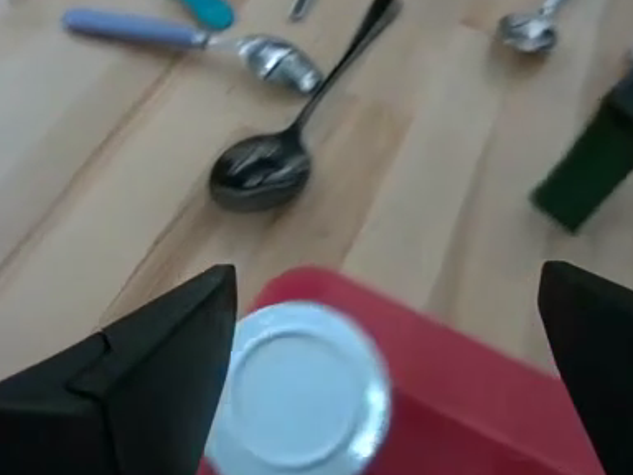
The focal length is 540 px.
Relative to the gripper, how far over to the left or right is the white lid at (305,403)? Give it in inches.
left by 0.7
